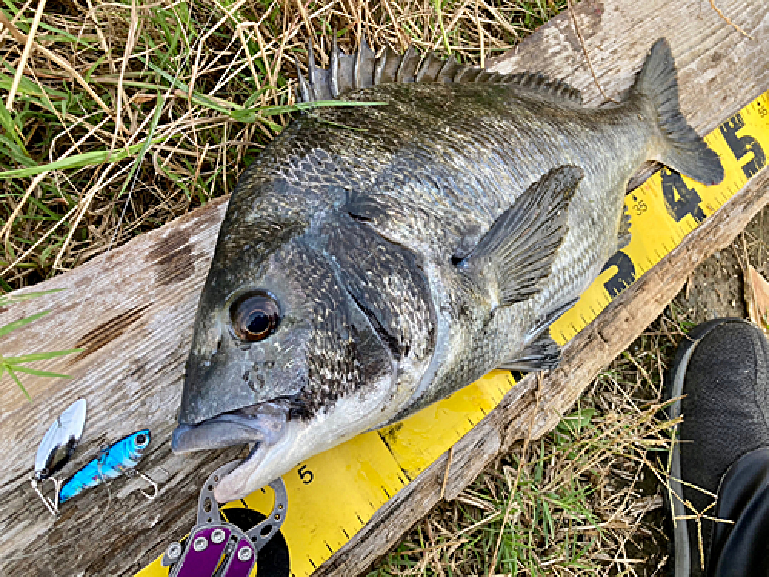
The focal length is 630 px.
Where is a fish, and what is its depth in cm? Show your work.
Pixel: (412, 246)
Opposite edges: (173, 436), (671, 57)
Size in pixels = √((671 − 173)² + (436 − 57)²) = 626 px
True size ≈ 40.0 cm
Distance = focal length × true size ÷ size in pixels = 630 × 40.0 ÷ 626 = 40.3 cm
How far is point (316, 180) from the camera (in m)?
0.391
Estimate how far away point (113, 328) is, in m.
0.479
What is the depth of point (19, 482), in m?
0.440
